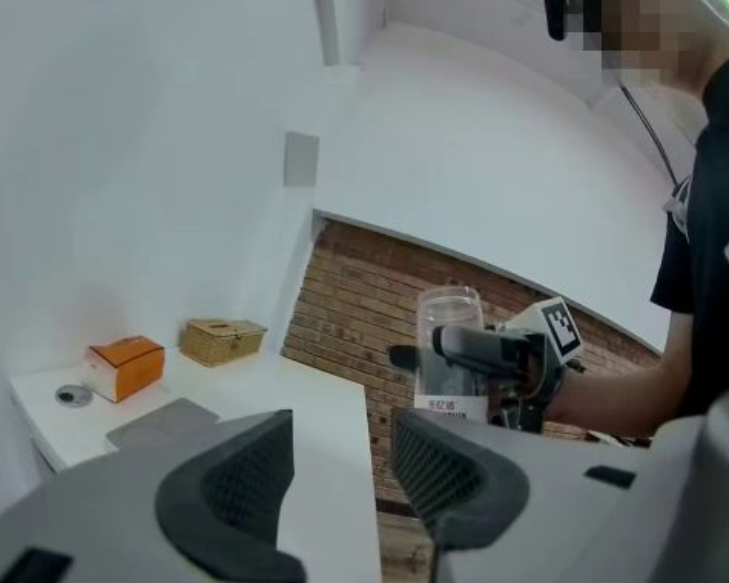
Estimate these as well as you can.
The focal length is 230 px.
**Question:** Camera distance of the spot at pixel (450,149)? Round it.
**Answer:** About 102 centimeters from the camera.

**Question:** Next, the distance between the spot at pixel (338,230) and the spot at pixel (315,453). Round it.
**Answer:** approx 97 centimeters

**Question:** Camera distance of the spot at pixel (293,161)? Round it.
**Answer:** Depth: 87 centimeters.

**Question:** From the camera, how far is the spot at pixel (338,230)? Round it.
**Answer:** Maybe 113 centimeters.

